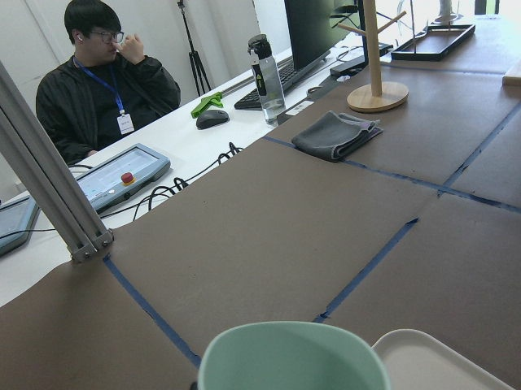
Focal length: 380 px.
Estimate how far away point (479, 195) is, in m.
0.513
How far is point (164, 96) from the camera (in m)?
1.677
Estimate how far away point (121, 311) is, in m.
0.507
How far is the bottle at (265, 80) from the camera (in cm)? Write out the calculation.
Physical span ~ 6.5 cm
Opposite edges: (256, 82), (279, 77)
Span in the image = sqrt((279 - 256)**2 + (82 - 77)**2) = 24 px
Depth = focal length * physical span / span in the image = 380 * 6.5 / 24 = 102.9 cm
